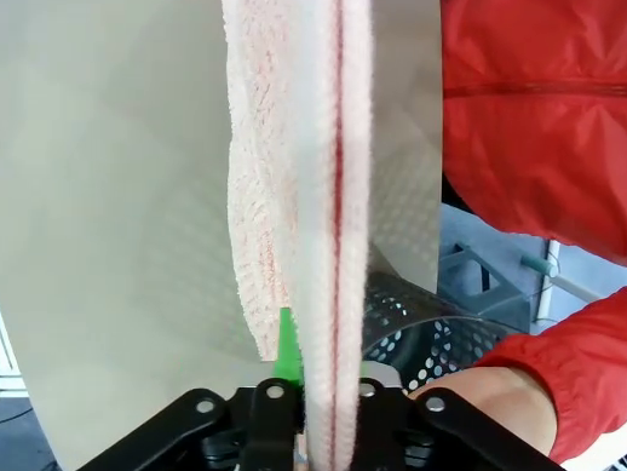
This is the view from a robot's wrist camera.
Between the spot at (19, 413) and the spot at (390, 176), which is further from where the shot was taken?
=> the spot at (19, 413)
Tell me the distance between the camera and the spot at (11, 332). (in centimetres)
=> approximately 46.8 centimeters
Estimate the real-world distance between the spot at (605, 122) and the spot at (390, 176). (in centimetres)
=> approximately 27.9 centimeters
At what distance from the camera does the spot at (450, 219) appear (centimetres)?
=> approximately 167.6 centimeters
